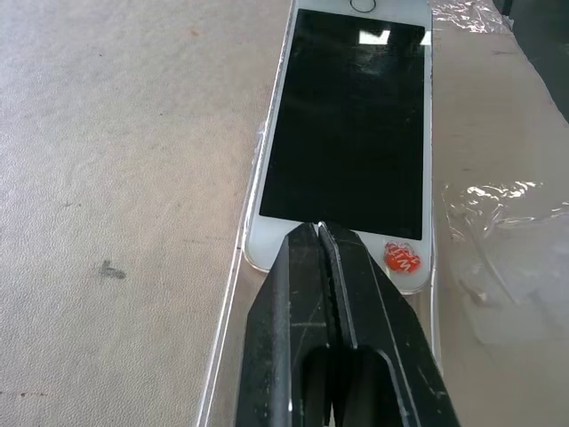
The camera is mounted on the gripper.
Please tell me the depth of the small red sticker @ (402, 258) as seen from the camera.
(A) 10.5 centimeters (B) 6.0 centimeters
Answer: A
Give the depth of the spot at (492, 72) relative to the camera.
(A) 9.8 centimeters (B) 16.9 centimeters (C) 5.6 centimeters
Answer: B
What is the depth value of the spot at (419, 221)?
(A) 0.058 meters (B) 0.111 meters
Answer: B
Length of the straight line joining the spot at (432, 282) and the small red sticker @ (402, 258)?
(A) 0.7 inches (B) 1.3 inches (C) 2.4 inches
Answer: A
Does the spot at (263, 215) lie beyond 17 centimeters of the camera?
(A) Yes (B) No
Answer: B
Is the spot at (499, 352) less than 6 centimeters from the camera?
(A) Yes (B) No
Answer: B
